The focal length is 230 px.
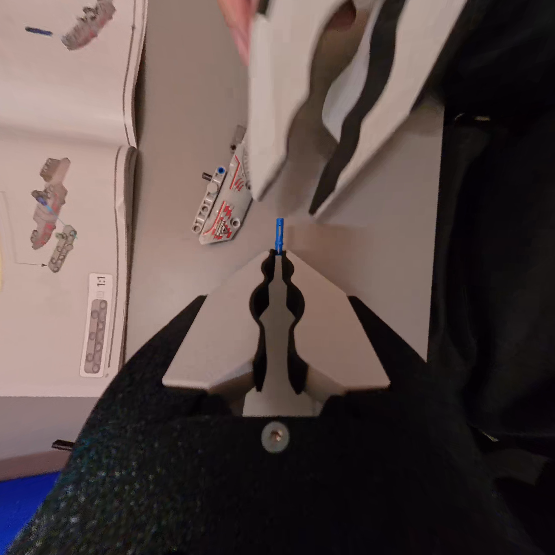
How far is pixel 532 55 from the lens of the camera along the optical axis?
0.164 meters

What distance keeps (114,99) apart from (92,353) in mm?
190

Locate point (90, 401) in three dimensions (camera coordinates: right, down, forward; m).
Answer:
(-0.146, 0.097, 0.182)

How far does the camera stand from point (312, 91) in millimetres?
202

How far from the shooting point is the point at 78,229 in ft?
0.564

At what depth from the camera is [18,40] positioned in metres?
0.165

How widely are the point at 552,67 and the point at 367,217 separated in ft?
0.505

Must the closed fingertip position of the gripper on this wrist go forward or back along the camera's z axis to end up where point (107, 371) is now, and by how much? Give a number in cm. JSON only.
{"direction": "forward", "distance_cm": 2.7}

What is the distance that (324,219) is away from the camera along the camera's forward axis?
20.5 centimetres

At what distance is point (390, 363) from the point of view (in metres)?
0.070

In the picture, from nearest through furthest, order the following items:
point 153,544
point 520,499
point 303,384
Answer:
point 153,544 → point 303,384 → point 520,499

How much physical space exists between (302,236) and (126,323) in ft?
0.527

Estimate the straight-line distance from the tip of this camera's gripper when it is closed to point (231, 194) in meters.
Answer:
0.068

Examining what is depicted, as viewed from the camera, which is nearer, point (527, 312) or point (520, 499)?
point (527, 312)

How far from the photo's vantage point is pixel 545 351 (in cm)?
17.4

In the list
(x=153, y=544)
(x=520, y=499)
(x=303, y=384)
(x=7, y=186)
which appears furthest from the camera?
(x=520, y=499)

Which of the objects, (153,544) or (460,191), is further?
(460,191)

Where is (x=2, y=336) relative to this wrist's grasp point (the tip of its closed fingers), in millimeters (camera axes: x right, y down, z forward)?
(-204, 58, 20)

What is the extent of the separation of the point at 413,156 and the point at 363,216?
0.074 meters

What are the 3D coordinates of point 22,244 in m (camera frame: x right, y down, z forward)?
(-0.186, -0.024, 0.170)

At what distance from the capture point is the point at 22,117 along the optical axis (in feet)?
0.546

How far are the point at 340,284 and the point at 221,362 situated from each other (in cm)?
15.7

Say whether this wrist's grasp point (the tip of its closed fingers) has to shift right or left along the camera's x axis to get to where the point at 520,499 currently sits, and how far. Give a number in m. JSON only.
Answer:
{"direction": "right", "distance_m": 0.220}

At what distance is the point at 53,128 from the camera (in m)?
0.172

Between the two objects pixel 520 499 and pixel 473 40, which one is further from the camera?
pixel 520 499

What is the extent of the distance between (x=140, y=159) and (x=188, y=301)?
0.392 ft

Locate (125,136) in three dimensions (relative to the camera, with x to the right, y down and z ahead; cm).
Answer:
(-11.6, -10.8, 17.8)
